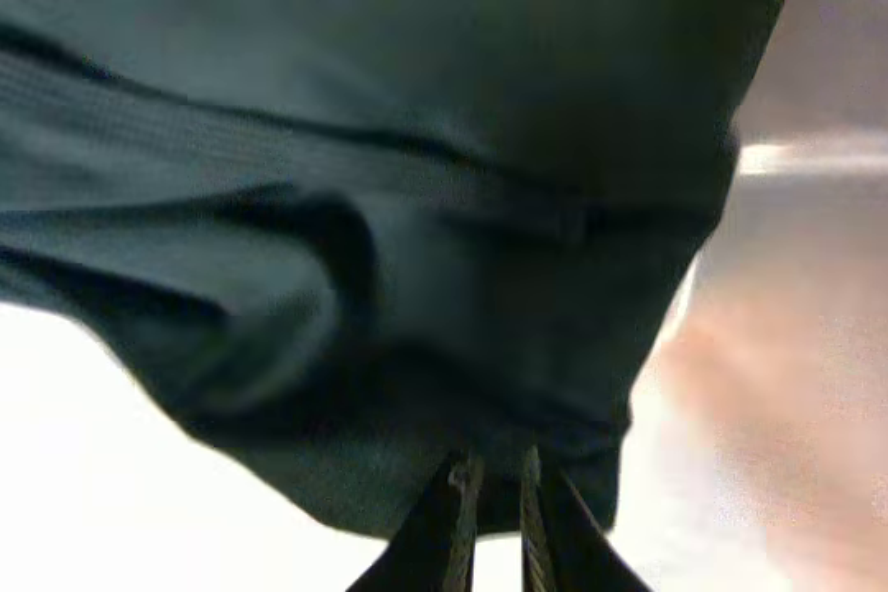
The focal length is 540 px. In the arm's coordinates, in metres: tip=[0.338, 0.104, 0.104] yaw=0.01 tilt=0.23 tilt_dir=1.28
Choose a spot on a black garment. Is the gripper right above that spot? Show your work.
Black garment: at (362, 204)
Spot straight below the gripper: (479, 320)
Error right in the image ≈ -0.041 m
Error up in the image ≈ 0.045 m
Image right, in the arm's axes = (cos(yaw), sin(yaw)) = (cos(0.01), sin(0.01)) = (1.000, 0.010)
Image up, in the arm's axes = (-sin(yaw), cos(yaw)) = (-0.010, 1.000)
Move = error right × image right + error up × image up = -0.041 × (1.000, 0.010) + 0.045 × (-0.010, 1.000) = (-0.041, 0.045) m
Goal = tip + move = (0.338, 0.104) + (-0.041, 0.045) = (0.297, 0.149) m
Length of the move = √((-0.041)² + 0.045²) = 0.061 m
Lined up (within 0.02 m)? 0.061 ≥ 0.02, so no
